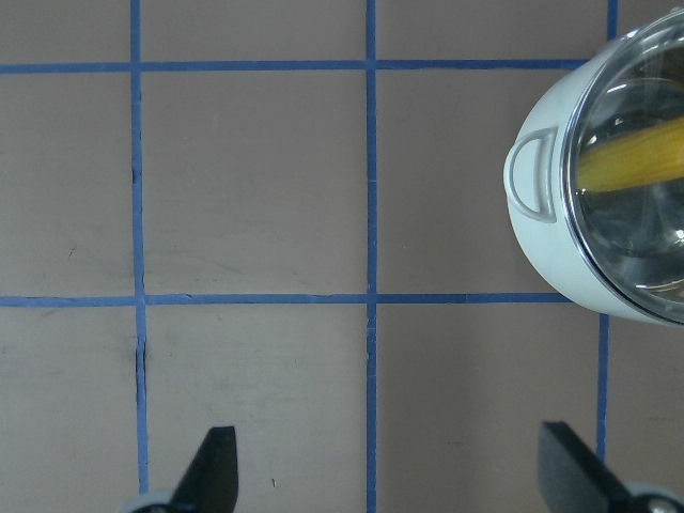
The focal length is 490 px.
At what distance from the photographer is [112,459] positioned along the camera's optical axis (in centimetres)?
51.8

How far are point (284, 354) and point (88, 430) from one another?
22.2 cm

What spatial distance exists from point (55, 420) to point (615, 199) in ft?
1.965

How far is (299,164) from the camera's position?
1.649 ft

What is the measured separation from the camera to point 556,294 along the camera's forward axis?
1.661ft

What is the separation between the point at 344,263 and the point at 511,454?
0.868ft

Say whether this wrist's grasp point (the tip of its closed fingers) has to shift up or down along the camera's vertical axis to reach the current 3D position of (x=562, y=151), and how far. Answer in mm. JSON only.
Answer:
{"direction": "up", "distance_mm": 135}

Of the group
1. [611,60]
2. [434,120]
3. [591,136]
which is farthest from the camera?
[434,120]

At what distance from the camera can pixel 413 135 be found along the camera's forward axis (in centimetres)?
50.1

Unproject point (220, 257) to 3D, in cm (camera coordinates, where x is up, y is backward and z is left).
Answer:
(-0.1, -50.8, 12.9)

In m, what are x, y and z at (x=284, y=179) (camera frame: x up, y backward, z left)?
(0.078, -0.503, 0.063)

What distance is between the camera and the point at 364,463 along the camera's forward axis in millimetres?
516

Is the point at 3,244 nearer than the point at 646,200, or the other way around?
the point at 646,200

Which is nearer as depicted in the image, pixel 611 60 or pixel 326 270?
pixel 611 60

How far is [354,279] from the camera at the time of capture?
1.666 ft

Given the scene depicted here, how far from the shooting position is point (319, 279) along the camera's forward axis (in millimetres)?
508

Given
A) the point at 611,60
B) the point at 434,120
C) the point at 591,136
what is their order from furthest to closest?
the point at 434,120
the point at 591,136
the point at 611,60

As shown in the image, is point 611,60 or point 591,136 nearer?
point 611,60

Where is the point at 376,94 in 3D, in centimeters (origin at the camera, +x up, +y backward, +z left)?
(16.3, -49.9, -3.0)

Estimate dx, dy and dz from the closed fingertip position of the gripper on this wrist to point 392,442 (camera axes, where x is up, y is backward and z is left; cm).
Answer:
(-13.7, -35.4, -3.6)

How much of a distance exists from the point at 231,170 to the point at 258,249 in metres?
0.085

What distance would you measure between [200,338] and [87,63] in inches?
11.90

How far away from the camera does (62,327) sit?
1.680ft

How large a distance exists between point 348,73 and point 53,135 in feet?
1.008

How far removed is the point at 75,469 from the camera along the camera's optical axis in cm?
51.9

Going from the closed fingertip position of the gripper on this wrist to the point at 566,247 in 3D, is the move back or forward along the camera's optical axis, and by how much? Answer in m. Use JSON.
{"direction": "forward", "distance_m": 0.220}

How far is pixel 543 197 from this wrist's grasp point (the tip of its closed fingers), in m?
0.283
